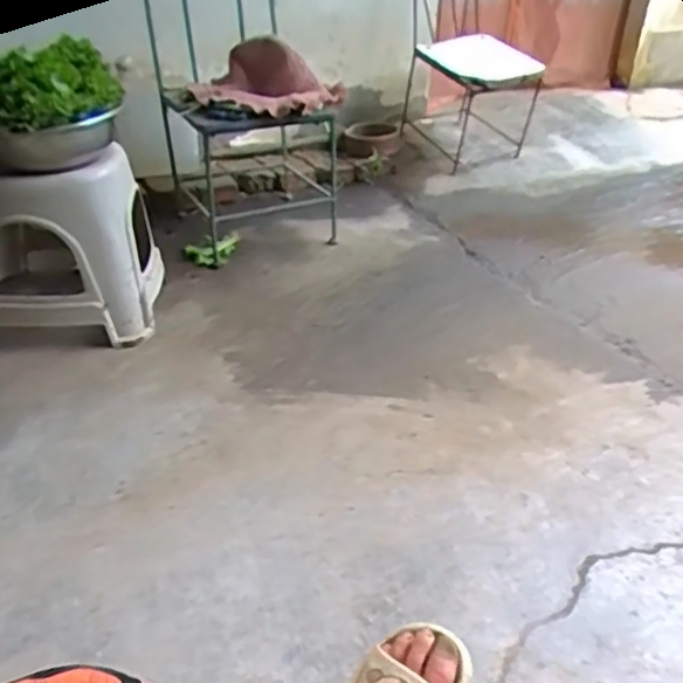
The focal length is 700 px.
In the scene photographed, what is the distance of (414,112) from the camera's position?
2067 millimetres

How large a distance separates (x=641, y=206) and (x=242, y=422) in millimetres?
1275

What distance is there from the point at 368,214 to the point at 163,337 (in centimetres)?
64.8

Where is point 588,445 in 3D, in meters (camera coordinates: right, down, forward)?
(0.389, 0.163, 1.098)

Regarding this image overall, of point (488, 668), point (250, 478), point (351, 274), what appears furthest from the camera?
point (351, 274)

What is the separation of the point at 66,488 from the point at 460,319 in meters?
0.763

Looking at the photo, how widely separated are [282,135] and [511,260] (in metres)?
0.666

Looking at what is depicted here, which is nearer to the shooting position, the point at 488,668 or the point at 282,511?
the point at 488,668

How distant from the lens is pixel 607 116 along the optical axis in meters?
2.263

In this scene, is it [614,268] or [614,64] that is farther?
[614,64]

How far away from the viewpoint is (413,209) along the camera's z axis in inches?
68.86

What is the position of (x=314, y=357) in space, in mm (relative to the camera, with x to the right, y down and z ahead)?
(-49, 28, 1245)

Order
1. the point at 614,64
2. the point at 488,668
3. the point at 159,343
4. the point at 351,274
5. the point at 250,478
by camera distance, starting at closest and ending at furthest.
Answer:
the point at 488,668
the point at 250,478
the point at 159,343
the point at 351,274
the point at 614,64

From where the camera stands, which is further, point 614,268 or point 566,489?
point 614,268

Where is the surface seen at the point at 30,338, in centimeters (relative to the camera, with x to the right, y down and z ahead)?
(-53.3, -0.5, 120.0)

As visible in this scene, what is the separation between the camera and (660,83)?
8.112 ft

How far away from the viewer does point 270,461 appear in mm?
1048

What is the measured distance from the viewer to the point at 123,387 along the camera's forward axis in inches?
46.26

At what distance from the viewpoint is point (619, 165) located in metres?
2.050

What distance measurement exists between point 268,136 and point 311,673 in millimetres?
1378

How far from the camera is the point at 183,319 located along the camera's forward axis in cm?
133.5

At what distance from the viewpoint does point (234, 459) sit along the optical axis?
104.1 centimetres

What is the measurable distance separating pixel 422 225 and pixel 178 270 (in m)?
0.608
